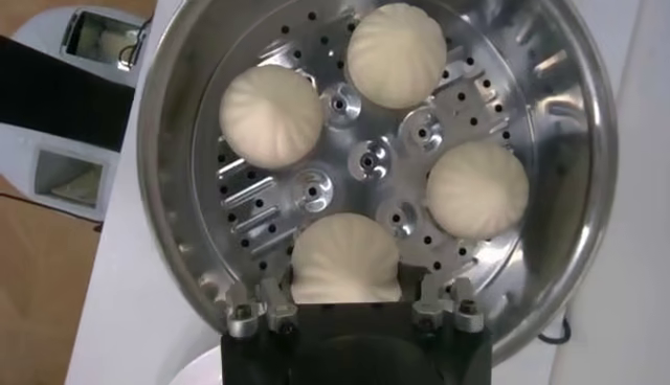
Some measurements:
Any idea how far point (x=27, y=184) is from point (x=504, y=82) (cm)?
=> 116.0 centimetres
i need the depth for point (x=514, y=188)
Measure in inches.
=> 9.3 inches
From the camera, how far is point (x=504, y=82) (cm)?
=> 27.8 centimetres
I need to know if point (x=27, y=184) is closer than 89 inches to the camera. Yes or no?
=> yes
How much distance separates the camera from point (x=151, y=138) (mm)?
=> 207 millimetres
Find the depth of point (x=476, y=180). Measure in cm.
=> 24.8 centimetres
